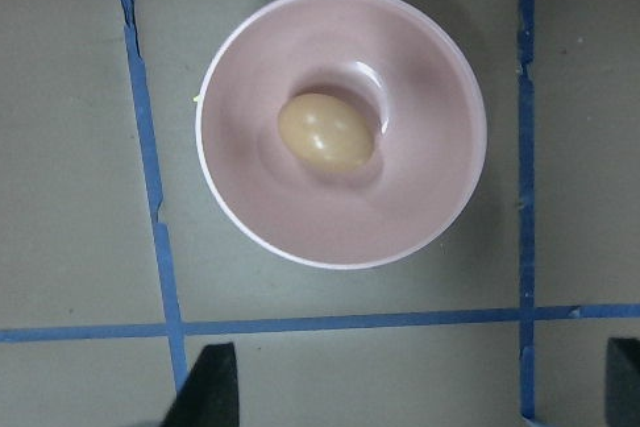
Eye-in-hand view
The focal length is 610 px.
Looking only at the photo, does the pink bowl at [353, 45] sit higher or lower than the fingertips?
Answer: Higher.
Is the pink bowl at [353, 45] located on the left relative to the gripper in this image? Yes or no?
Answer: Yes.
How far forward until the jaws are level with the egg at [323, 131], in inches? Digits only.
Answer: 7.5
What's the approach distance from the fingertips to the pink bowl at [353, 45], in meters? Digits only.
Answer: 0.209
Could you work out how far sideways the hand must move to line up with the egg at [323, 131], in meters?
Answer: left: 0.040
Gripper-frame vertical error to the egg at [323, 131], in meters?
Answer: up: 0.042
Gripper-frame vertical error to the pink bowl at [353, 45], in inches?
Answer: up: 3.6
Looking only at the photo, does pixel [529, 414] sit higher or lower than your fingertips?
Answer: Lower.
